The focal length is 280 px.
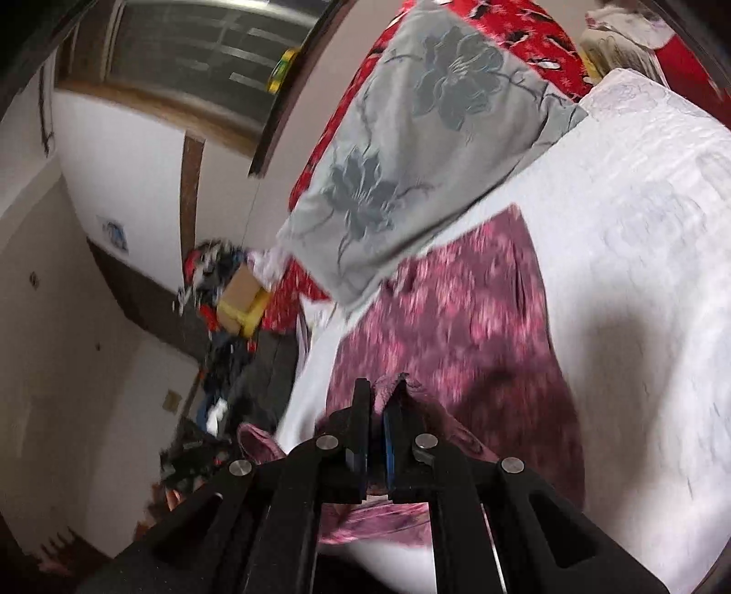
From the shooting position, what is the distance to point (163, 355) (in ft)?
10.19

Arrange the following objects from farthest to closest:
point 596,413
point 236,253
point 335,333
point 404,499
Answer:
1. point 236,253
2. point 335,333
3. point 596,413
4. point 404,499

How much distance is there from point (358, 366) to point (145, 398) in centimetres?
416.9

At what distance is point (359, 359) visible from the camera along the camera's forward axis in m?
0.43

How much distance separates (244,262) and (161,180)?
0.60 meters

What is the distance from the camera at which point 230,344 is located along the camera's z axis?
44.39 inches

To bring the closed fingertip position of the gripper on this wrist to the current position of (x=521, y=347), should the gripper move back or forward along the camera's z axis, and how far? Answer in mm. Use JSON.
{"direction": "forward", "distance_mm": 74}

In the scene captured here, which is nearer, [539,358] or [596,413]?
[596,413]

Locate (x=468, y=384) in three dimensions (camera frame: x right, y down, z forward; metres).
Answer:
(0.088, 0.067, 0.233)

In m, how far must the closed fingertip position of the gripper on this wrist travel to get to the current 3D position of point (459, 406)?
0.14

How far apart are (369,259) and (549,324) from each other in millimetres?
373

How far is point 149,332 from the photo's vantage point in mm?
2967

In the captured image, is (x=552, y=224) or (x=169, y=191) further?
(x=169, y=191)

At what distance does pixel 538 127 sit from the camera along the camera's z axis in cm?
26.1

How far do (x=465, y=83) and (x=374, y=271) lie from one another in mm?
386

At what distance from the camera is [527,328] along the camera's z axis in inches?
8.07

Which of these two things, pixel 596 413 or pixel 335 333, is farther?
pixel 335 333

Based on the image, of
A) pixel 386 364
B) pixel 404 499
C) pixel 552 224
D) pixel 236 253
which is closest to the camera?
pixel 404 499

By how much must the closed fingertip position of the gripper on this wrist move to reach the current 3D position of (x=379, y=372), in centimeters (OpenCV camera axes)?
(1.2, 4.6, 23.2)

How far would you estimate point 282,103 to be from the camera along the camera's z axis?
2.044 feet

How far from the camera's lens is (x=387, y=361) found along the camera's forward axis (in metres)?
0.36

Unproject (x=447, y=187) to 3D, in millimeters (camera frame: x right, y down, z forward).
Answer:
(112, -177, 367)

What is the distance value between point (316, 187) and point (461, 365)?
433mm

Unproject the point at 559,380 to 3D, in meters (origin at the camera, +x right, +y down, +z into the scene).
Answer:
(0.138, 0.051, 0.165)

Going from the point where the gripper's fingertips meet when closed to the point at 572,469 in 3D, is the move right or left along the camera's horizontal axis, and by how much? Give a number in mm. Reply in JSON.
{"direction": "right", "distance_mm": 130}

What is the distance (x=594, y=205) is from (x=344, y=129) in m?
0.41

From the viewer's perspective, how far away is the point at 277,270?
0.92 meters
